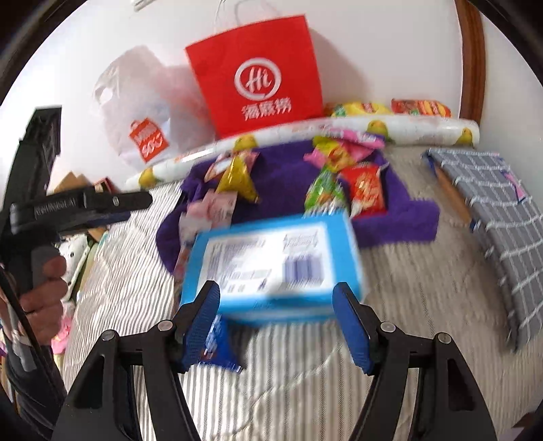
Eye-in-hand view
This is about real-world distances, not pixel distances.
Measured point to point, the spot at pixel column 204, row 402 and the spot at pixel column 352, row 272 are 0.189 m apart.
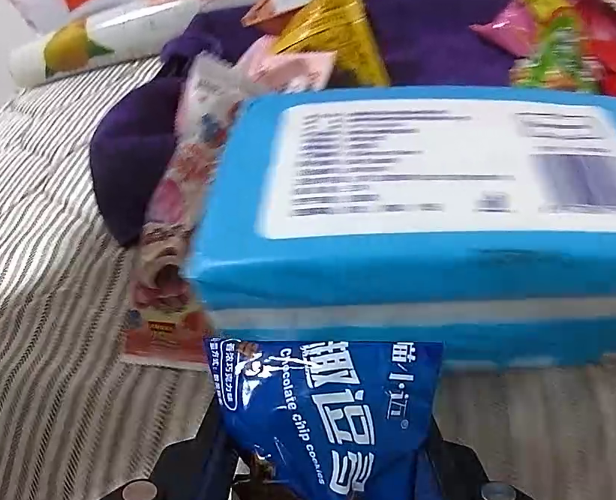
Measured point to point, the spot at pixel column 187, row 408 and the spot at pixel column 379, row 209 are 0.092 m apart.
